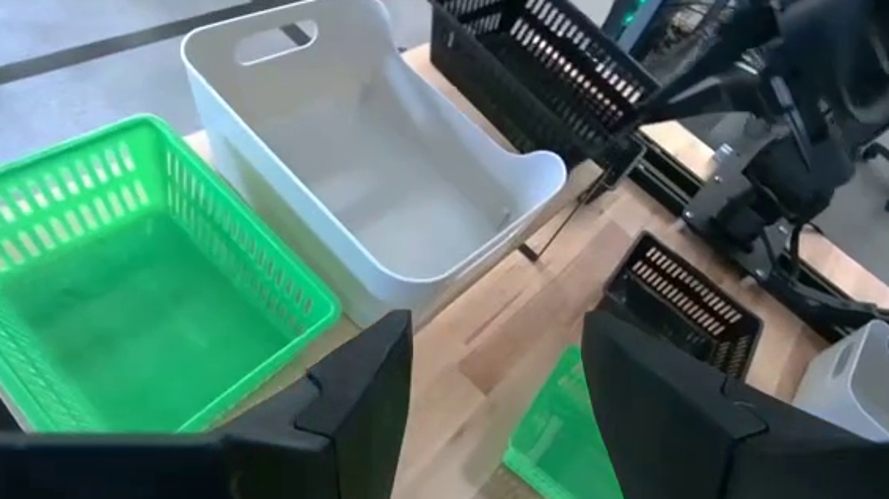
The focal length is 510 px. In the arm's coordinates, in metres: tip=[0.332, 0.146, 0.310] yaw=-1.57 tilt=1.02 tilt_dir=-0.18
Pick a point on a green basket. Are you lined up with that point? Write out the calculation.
Green basket: at (140, 303)
Spot straight below the gripper: below the picture
Offset right in the picture ~ -0.135 m
Offset up in the picture ~ 0.084 m
Picture right, in the arm's axes = (cos(yaw), sin(yaw)) = (cos(-1.57), sin(-1.57)) = (0.001, -1.000)
Picture up, in the arm's axes = (-sin(yaw), cos(yaw)) = (1.000, 0.001)
Move = offset right * picture right + offset up * picture up = -0.135 * (0.001, -1.000) + 0.084 * (1.000, 0.001) = (0.084, 0.135) m
Goal = tip + move = (0.332, 0.146) + (0.084, 0.135) = (0.416, 0.281) m
Length of the move = sqrt(0.084**2 + 0.135**2) = 0.159 m
Lined up (within 0.02 m)? 0.159 >= 0.02, so no
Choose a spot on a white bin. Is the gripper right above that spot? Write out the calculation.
White bin: at (388, 189)
Spot straight below the gripper: below the picture
Offset right in the picture ~ -0.013 m
Offset up in the picture ~ 0.197 m
Picture right, in the arm's axes = (cos(yaw), sin(yaw)) = (cos(-1.57), sin(-1.57)) = (0.001, -1.000)
Picture up, in the arm's axes = (-sin(yaw), cos(yaw)) = (1.000, 0.001)
Move = offset right * picture right + offset up * picture up = -0.013 * (0.001, -1.000) + 0.197 * (1.000, 0.001) = (0.197, 0.013) m
Goal = tip + move = (0.332, 0.146) + (0.197, 0.013) = (0.529, 0.159) m
Length of the move = sqrt(0.197**2 + 0.013**2) = 0.197 m
Lined up (within 0.02 m)? 0.197 >= 0.02, so no
